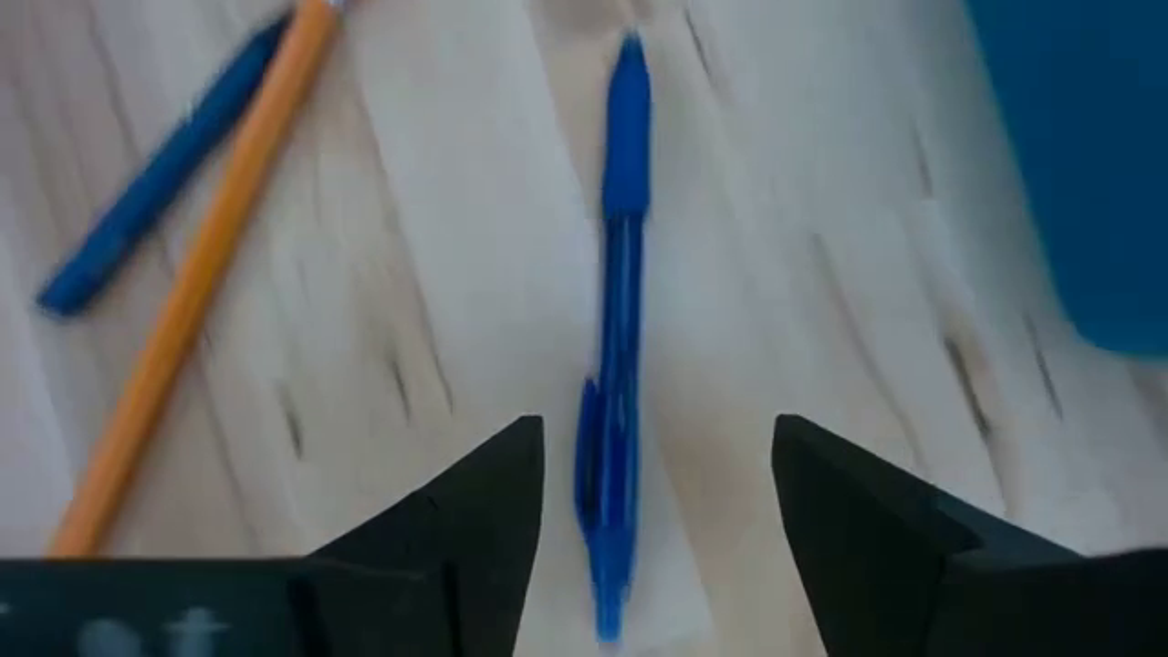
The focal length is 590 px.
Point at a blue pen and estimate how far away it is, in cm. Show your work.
Position in the image: (132, 216)
Edge pixels: (52, 313), (280, 38)
Size in pixels = sqrt((280 - 52)**2 + (313 - 38)**2) = 357 px
True size ~ 8.0 cm
Distance = focal length * true size / size in pixels = 590 * 8.0 / 357 = 13.2 cm
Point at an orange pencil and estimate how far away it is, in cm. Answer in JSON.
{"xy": [92, 511], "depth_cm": 12.9}
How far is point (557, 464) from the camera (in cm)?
13.9
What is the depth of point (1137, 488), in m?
0.146
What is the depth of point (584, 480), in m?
0.136
